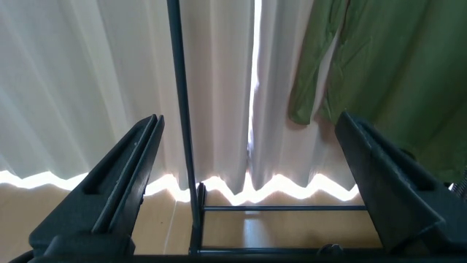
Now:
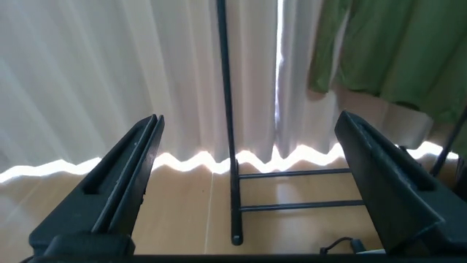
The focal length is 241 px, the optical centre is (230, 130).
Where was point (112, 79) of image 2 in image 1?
[58, 89]
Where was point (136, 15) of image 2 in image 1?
[84, 18]
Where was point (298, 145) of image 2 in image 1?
[274, 175]
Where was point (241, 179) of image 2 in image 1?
[206, 211]
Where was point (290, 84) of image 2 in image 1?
[267, 111]
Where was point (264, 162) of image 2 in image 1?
[234, 193]
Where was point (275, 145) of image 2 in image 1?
[248, 174]
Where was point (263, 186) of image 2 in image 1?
[230, 221]
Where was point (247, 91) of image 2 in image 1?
[219, 114]
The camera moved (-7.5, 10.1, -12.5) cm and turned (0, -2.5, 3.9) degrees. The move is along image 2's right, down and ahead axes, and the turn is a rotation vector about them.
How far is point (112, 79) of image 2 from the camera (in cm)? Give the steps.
In image 1: (58, 89)
Lens distortion: small
With the camera's turn undone = (58, 89) rotated by (0, 2.5, -3.9) degrees = (71, 101)
Disparity in x = 71 - 112 = -41 px
Pixels from centre = 71 - 230 = -159 px
Depth = (focal length · move right - pixels from centre · move ahead) / disparity = (241 · (-7.5) - (-159) · (-12.5)) / (-41) = (-1807.5 - 1987.5) / (-41) = -3795 / (-41) = 92.6 cm
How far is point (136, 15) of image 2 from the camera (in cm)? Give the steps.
In image 1: (84, 18)
Lens distortion: small
With the camera's turn undone = (84, 18) rotated by (0, 2.5, -3.9) degrees = (91, 30)
Disparity in x = 91 - 136 = -45 px
Pixels from centre = 91 - 230 = -139 px
Depth = (focal length · move right - pixels from centre · move ahead) / disparity = (241 · (-7.5) - (-139) · (-12.5)) / (-45) = (-1807.5 - 1737.5) / (-45) = -3545 / (-45) = 78.8 cm
